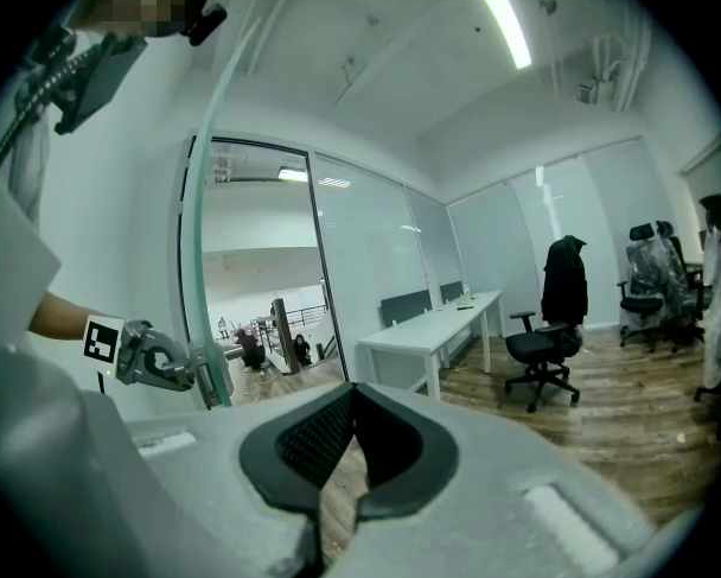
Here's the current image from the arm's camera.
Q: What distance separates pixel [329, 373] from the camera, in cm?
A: Depth: 252.6 cm.
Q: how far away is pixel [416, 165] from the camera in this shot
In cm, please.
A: Looks like 233.8 cm.
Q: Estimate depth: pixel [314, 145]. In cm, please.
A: Roughly 126.2 cm from the viewpoint.
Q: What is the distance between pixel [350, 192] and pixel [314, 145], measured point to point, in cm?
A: Around 52.6 cm, point to point.
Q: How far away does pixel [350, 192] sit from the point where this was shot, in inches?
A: Estimated at 56.7 in.
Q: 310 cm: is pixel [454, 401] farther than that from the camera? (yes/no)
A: No.
